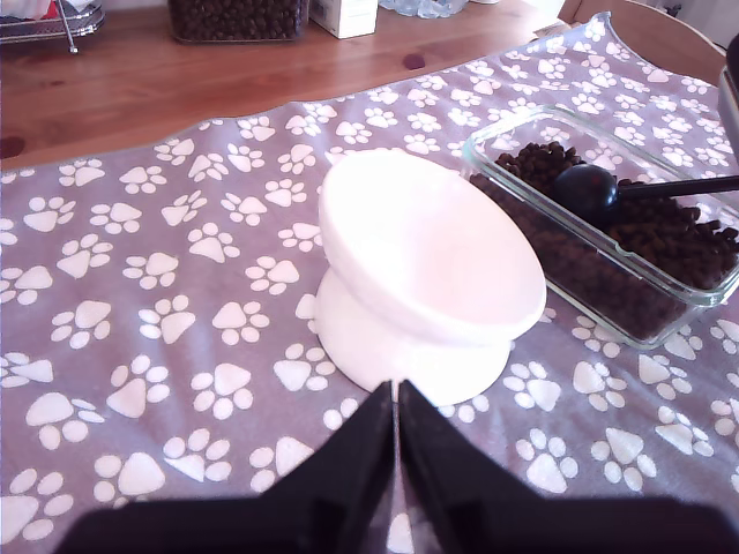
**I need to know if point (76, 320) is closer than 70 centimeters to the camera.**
yes

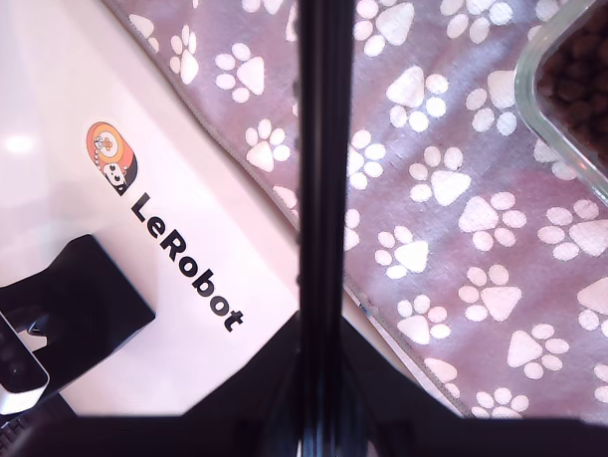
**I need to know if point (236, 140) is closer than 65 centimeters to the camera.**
yes

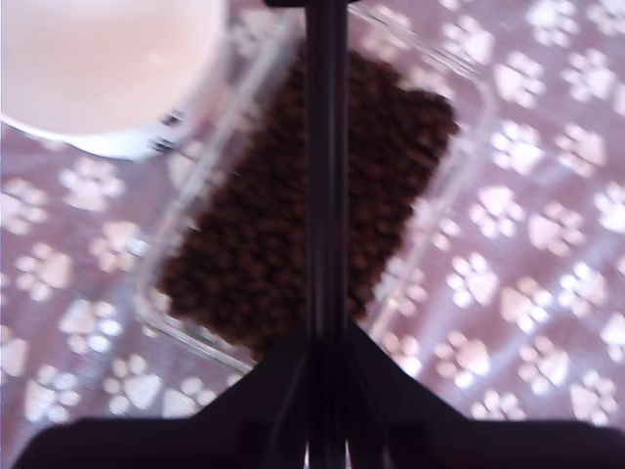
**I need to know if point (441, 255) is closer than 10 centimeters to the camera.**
no

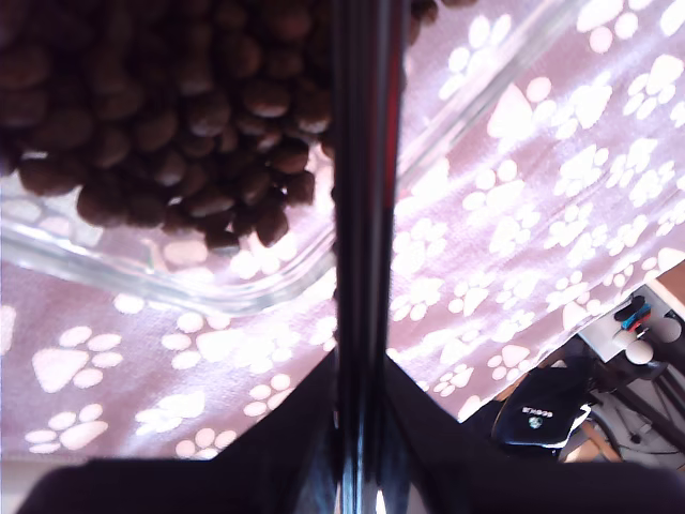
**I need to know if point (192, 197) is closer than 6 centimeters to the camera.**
no

